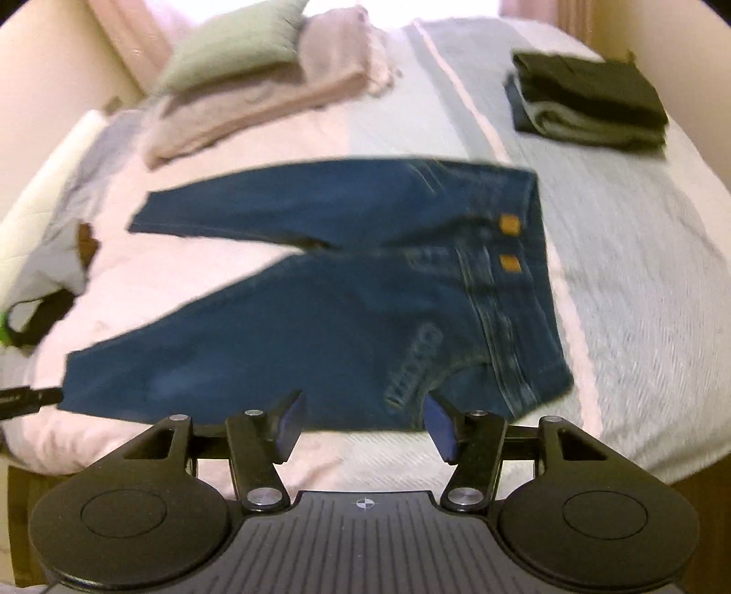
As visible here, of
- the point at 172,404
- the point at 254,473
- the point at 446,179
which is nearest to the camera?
the point at 254,473

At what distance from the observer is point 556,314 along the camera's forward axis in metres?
0.333

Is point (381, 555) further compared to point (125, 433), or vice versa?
point (125, 433)

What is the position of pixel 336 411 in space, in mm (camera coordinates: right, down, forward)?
(-24, 97, 328)

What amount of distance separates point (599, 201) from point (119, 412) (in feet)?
2.518

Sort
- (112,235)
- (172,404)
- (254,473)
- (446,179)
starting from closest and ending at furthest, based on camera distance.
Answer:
(254,473) < (172,404) < (446,179) < (112,235)

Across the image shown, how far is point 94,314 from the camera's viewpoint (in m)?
0.558

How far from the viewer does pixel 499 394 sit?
28.6 centimetres

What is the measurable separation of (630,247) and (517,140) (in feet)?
0.880

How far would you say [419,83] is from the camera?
2.128 feet

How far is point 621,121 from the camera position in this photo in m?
0.376

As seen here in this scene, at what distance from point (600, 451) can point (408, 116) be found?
0.668 meters

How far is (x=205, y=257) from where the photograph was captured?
20.64 inches

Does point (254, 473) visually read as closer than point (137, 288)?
Yes

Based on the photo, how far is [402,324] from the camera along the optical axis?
345 mm

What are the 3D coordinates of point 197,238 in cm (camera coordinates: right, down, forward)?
(-29.8, -13.7, 56.0)

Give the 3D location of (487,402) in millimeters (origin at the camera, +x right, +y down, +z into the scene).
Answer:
(114, 80, 287)

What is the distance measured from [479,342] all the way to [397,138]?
0.424 meters

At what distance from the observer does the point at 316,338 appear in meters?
0.374

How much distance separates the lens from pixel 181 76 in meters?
0.609

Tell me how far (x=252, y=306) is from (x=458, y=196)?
31.4cm

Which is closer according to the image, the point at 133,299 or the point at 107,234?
the point at 133,299

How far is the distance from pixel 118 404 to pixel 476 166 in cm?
65.6
